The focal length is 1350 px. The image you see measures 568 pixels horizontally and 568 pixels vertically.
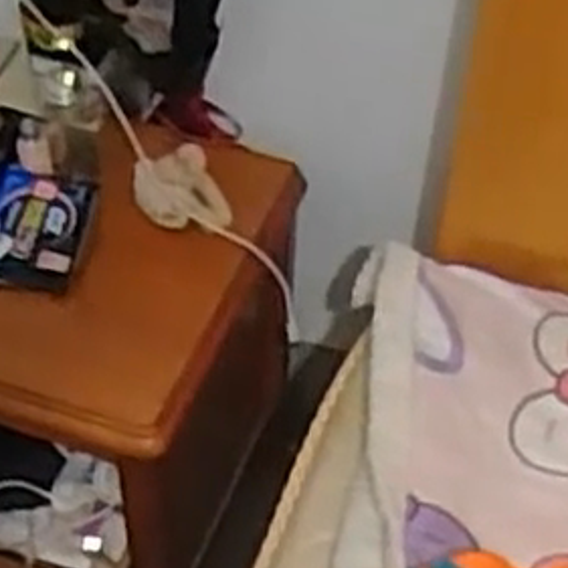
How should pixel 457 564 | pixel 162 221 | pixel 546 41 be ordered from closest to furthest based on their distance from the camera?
pixel 457 564
pixel 546 41
pixel 162 221

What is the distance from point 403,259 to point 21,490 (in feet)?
1.444

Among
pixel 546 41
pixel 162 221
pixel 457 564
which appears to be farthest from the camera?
pixel 162 221

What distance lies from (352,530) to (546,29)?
1.499ft

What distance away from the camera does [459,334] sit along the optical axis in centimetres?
120.9

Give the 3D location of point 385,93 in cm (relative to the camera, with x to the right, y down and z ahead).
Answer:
(9.8, -18.4, 132.2)

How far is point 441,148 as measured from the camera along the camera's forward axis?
132.4cm

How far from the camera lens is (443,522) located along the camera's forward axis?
107.0 centimetres

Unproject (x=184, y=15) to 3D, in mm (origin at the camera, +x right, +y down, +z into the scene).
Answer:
(-90, -244, 1247)

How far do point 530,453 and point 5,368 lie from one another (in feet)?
1.520

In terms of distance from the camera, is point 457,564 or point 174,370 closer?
point 457,564

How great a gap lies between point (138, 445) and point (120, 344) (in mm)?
91

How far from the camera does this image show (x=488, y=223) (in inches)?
50.64

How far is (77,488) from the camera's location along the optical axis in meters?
1.292

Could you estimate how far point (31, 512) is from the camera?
1.349 meters

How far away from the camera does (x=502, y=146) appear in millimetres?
1252

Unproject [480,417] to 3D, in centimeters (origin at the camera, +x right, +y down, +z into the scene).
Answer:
(16.8, 11.4, 114.9)

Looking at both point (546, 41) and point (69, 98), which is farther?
point (69, 98)

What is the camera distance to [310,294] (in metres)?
1.556

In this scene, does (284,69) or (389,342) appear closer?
(389,342)

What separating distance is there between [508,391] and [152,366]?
12.24 inches

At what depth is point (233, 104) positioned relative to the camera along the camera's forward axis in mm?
1405

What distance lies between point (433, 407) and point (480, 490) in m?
0.087
